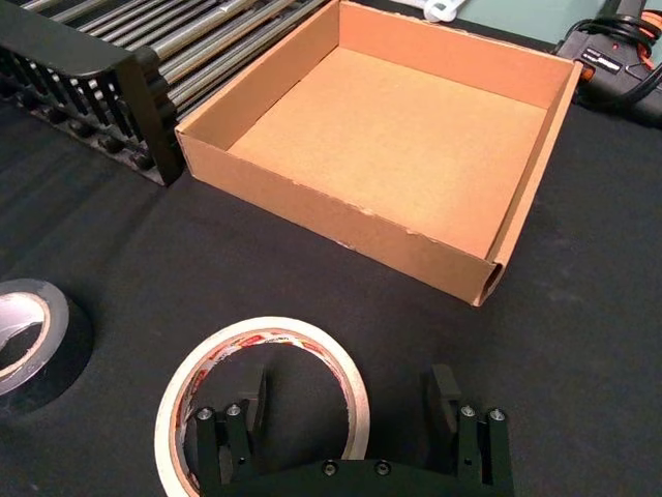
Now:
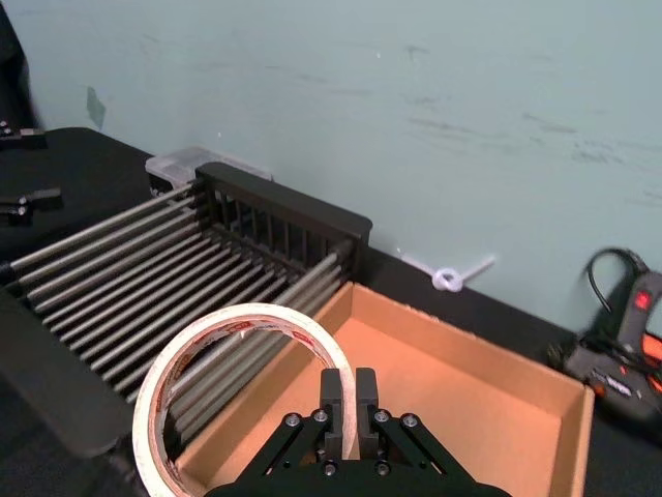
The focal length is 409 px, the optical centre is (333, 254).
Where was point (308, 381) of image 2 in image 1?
[299, 94]
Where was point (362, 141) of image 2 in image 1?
out of view
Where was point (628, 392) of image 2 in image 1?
[616, 68]
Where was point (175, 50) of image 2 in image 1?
out of view
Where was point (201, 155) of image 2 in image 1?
out of view
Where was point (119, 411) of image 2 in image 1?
[107, 49]
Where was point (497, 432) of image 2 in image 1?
[484, 121]
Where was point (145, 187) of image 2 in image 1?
out of view
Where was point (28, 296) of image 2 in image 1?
out of view
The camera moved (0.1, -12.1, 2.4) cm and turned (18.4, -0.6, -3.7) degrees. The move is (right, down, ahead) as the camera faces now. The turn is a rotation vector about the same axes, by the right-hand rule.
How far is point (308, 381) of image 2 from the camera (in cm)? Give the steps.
Same point in image 1: (299, 94)
Lens distortion: small
Without the rotation = (299, 94) rotated by (-18.4, 0.6, 3.7) degrees = (311, 231)
Disparity in y = 231 - 381 = -150 px
Pixels from centre = 231 - 254 = -23 px
Depth = (focal length * move down - pixels from centre * move ahead) / disparity = (409 * (-12.1) - (-23) * 2.4) / (-150) = (-4948.9 - (-55.2)) / (-150) = -4893.7 / (-150) = 32.6 cm
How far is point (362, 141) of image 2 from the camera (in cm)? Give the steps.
Same point in image 1: out of view, so can't triangulate
Depth by eye: about 41.8 cm
